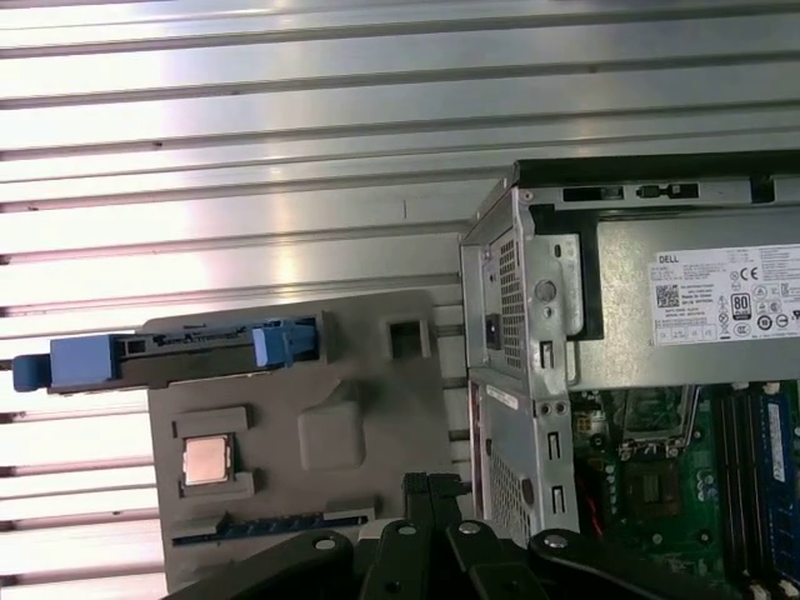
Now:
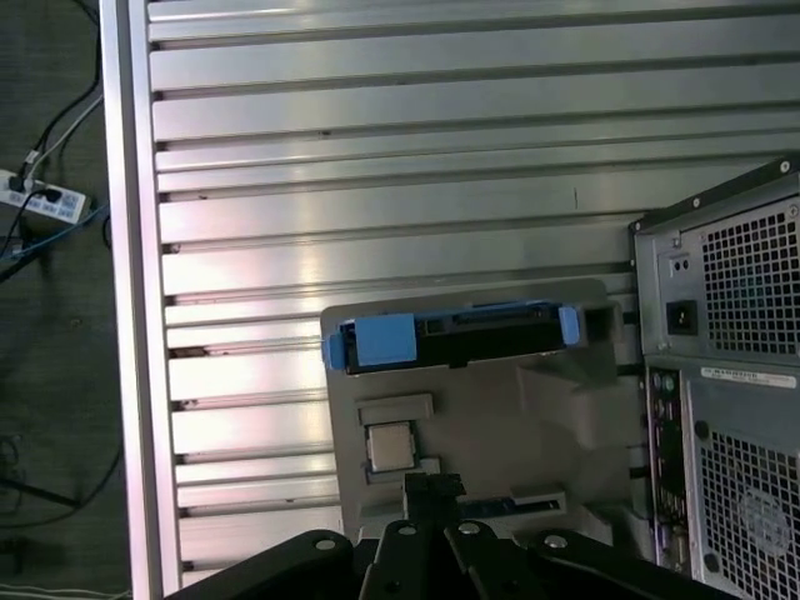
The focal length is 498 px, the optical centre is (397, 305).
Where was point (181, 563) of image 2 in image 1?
[3, 577]
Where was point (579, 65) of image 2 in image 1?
[415, 74]
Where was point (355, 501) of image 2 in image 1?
[172, 515]
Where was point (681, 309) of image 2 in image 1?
[490, 322]
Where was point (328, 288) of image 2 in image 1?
[159, 299]
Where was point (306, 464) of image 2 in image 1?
[135, 476]
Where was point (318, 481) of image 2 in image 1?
[146, 493]
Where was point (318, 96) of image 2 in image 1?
[150, 108]
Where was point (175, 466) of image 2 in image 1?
[0, 479]
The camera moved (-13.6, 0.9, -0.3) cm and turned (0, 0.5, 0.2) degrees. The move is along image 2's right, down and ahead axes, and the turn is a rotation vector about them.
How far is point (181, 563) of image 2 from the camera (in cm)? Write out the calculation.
In image 1: (3, 577)
Lens distortion: small
With the camera's turn undone = (3, 577) rotated by (0, -0.5, -0.2) degrees = (-3, 580)
Parallax in x = -3 - 181 = -184 px
Pixels from centre = -3 - 397 = -400 px
Depth = (focal length · move right - pixels from centre · move ahead) / parallax = (498 · (-13.6) - (-400) · (-0.3)) / (-184) = (-6772.8 - 120) / (-184) = -6892.8 / (-184) = 37.5 cm
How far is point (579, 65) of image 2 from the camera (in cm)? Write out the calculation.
In image 1: (415, 74)
Lens distortion: small
With the camera's turn undone = (415, 74) rotated by (0, -0.5, -0.2) degrees = (410, 74)
Parallax in x = 410 - 579 = -169 px
Pixels from centre = 410 - 397 = 13 px
Depth = (focal length · move right - pixels from centre · move ahead) / parallax = (498 · (-13.6) - 13 · (-0.3)) / (-169) = (-6772.8 - (-3.9)) / (-169) = -6768.9 / (-169) = 40.1 cm
